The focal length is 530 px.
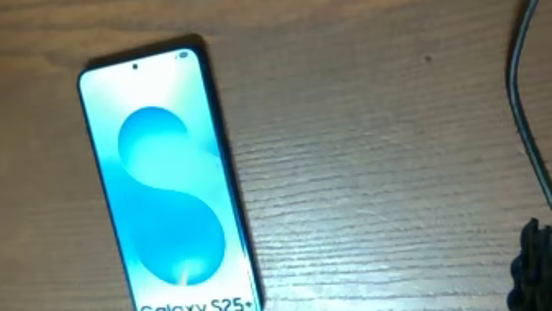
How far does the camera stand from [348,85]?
270 millimetres

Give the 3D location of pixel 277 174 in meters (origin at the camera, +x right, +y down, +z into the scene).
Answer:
(0.000, 0.009, 0.286)

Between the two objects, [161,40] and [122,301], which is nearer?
[161,40]

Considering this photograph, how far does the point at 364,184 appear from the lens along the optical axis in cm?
28.0

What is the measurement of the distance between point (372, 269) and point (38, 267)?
0.199 m

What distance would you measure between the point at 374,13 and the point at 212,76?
8.9 centimetres

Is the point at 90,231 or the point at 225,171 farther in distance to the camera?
the point at 90,231

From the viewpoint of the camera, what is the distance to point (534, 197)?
269 millimetres

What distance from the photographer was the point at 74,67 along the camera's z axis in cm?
29.0

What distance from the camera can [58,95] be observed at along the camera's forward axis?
29.5cm

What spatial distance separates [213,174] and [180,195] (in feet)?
0.074

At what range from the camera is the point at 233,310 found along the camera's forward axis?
30.0 cm

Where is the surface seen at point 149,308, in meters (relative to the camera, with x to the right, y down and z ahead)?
(-0.073, 0.088, 0.310)

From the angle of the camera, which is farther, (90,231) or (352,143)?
(90,231)

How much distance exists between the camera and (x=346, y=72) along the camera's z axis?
0.269 meters

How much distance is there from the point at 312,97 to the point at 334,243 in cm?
7.8

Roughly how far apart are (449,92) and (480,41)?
28 mm

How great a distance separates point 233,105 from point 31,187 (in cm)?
13.5

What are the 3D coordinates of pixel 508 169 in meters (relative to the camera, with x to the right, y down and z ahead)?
(0.112, 0.006, 0.268)

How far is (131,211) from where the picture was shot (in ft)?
0.971

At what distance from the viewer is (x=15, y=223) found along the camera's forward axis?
318 millimetres
